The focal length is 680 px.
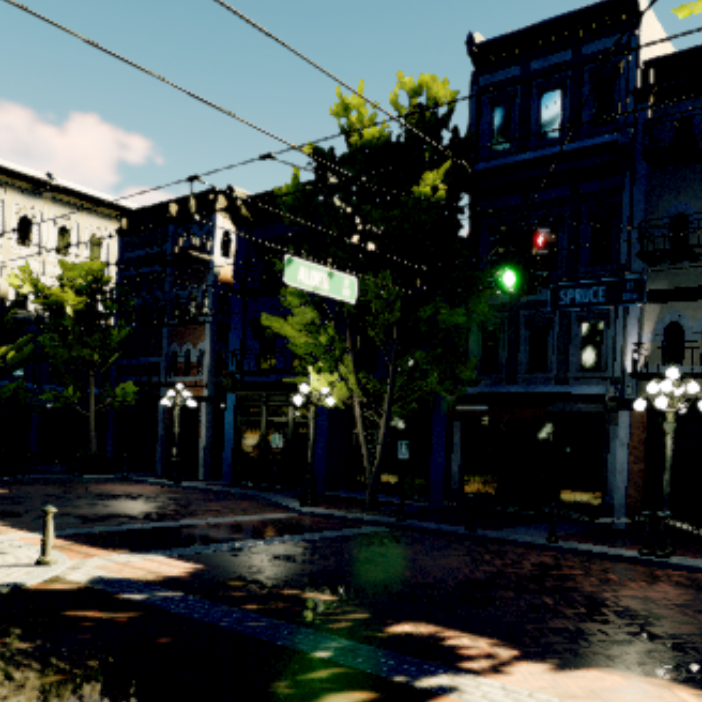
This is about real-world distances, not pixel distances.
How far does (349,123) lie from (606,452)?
11207 mm

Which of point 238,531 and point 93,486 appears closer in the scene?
point 238,531

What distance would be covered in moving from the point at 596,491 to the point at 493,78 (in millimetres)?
12847

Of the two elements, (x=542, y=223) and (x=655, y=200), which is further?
(x=542, y=223)

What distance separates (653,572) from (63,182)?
109 feet

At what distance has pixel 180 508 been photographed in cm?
1880

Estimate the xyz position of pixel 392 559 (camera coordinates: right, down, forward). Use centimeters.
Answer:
(79, 378, 1187)

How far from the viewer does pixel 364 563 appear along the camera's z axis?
1138 centimetres

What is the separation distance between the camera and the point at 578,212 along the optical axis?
1936cm

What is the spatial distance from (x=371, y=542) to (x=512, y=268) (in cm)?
699

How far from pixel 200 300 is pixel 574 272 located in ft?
55.2

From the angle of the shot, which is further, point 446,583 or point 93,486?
point 93,486

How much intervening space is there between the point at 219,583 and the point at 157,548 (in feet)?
9.98

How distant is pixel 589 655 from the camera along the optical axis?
653 centimetres

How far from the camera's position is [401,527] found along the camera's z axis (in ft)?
52.0

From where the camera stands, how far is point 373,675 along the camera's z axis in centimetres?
589

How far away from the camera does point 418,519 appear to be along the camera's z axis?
56.6 ft

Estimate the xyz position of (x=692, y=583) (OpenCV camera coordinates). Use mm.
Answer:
(5719, 3881, 10430)

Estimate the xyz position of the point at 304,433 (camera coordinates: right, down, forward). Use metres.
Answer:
(-1.52, 3.13, 25.03)

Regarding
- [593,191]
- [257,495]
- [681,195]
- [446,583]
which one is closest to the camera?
[446,583]

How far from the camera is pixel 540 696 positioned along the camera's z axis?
5.39 m

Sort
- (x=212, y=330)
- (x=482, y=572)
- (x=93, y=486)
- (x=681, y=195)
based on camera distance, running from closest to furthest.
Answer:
(x=482, y=572) → (x=681, y=195) → (x=93, y=486) → (x=212, y=330)

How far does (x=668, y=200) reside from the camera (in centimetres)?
1758
